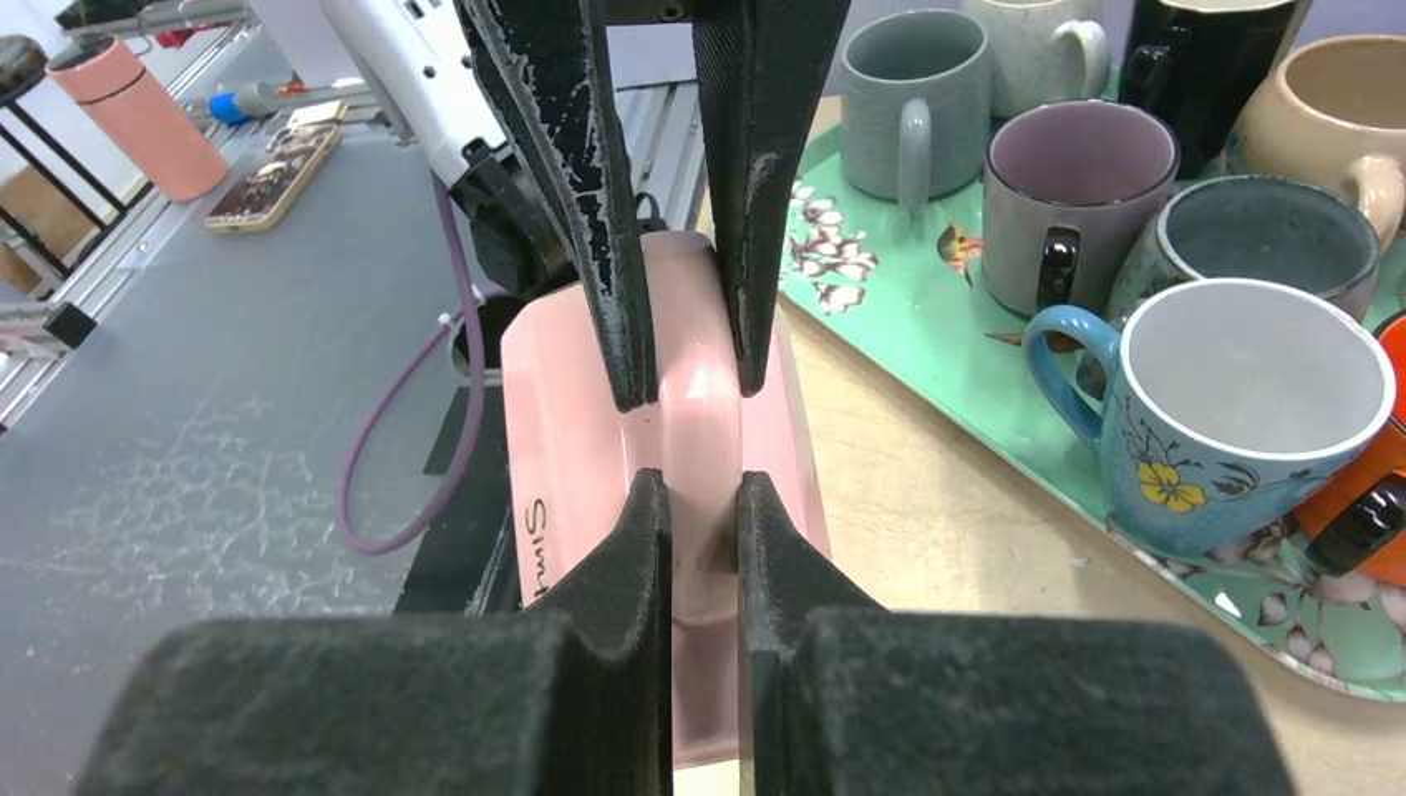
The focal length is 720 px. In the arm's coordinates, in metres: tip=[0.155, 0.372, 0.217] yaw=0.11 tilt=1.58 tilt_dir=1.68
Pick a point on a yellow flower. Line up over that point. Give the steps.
Yellow flower: pixel (1169, 493)
Spot straight below the gripper: (708, 483)
Error right in the picture ≈ 0.147 m
Error up in the picture ≈ 0.061 m
Picture right, in the arm's axes = (cos(yaw), sin(yaw)) = (cos(0.11), sin(0.11)) = (0.994, 0.110)
Picture up, in the arm's axes = (-sin(yaw), cos(yaw)) = (-0.110, 0.994)
Move = error right * picture right + error up * picture up = 0.147 * (0.994, 0.110) + 0.061 * (-0.110, 0.994) = (0.139, 0.077) m
New position = tip + move = (0.155, 0.372) + (0.139, 0.077) = (0.294, 0.449) m
Length of the move = sqrt(0.139^2 + 0.077^2) = 0.159 m
Lined up already (within 0.02 m)? 0.159 >= 0.02, so no
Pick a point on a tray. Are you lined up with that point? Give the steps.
Tray: pixel (881, 272)
Spot straight below the gripper: (708, 483)
Error right in the picture ≈ 0.069 m
Error up in the picture ≈ 0.274 m
Picture right, in the arm's axes = (cos(yaw), sin(yaw)) = (cos(0.11), sin(0.11)) = (0.994, 0.110)
Picture up, in the arm's axes = (-sin(yaw), cos(yaw)) = (-0.110, 0.994)
Move = error right * picture right + error up * picture up = 0.069 * (0.994, 0.110) + 0.274 * (-0.110, 0.994) = (0.038, 0.280) m
New position = tip + move = (0.155, 0.372) + (0.038, 0.280) = (0.193, 0.652) m
Length of the move = sqrt(0.038^2 + 0.280^2) = 0.283 m
Lined up (within 0.02 m)? 0.283 >= 0.02, so no
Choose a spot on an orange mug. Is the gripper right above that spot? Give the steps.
Orange mug: pixel (1350, 518)
Spot straight below the gripper: (708, 483)
Error right in the picture ≈ 0.198 m
Error up in the picture ≈ 0.044 m (measured in the arm's xy plane; from this camera angle, the point appears below the landing spot)
Picture right, in the arm's axes = (cos(yaw), sin(yaw)) = (cos(0.11), sin(0.11)) = (0.994, 0.110)
Picture up, in the arm's axes = (-sin(yaw), cos(yaw)) = (-0.110, 0.994)
Move = error right * picture right + error up * picture up = 0.198 * (0.994, 0.110) + 0.044 * (-0.110, 0.994) = (0.192, 0.066) m
New position = tip + move = (0.155, 0.372) + (0.192, 0.066) = (0.347, 0.438) m
Length of the move = sqrt(0.192^2 + 0.066^2) = 0.203 m
Lined up (within 0.02 m)? 0.203 >= 0.02, so no
